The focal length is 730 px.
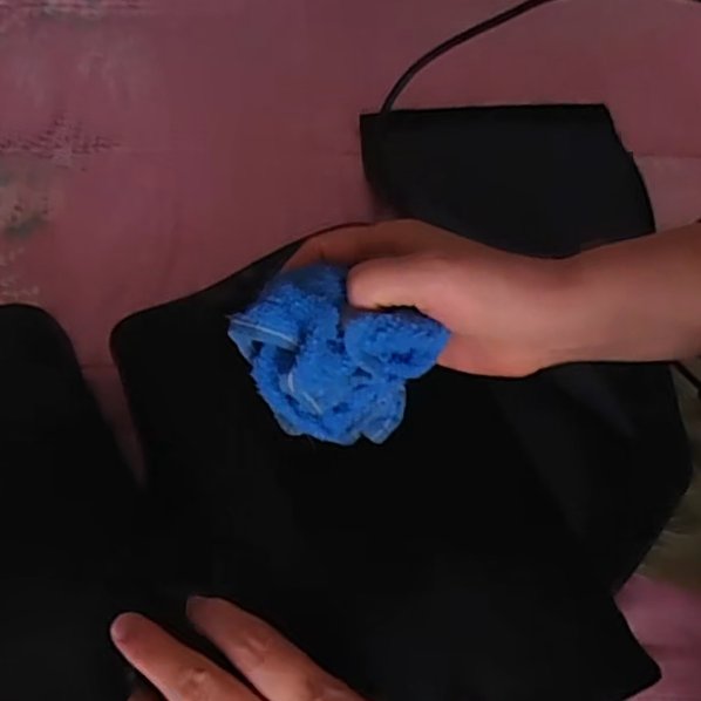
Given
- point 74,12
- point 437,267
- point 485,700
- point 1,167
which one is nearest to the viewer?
point 437,267

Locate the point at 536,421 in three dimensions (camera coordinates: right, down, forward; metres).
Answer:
(0.117, 0.045, 0.457)

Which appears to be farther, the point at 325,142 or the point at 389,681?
the point at 325,142

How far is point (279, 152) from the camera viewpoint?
695mm

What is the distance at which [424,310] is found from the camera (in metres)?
0.318

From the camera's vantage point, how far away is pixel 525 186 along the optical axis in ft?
2.340

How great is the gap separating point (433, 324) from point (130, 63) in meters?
0.623

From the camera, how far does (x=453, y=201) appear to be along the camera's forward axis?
72.1 cm

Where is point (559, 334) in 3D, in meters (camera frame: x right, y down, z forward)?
(0.096, -0.007, 0.333)

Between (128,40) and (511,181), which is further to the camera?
(128,40)

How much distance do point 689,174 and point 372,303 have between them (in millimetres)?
510

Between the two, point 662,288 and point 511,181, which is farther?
point 511,181

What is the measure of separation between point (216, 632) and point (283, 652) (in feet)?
0.101

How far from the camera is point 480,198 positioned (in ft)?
2.364

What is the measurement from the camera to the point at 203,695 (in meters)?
0.270

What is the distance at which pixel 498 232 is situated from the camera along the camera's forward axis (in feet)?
2.389

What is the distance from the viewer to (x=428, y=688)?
360mm

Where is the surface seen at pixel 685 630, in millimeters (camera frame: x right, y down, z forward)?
(208, 174, 452)

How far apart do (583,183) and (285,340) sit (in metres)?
0.482

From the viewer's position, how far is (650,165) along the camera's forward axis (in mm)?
684

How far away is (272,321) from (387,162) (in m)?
0.434

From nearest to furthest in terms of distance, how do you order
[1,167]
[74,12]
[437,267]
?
[437,267] < [1,167] < [74,12]
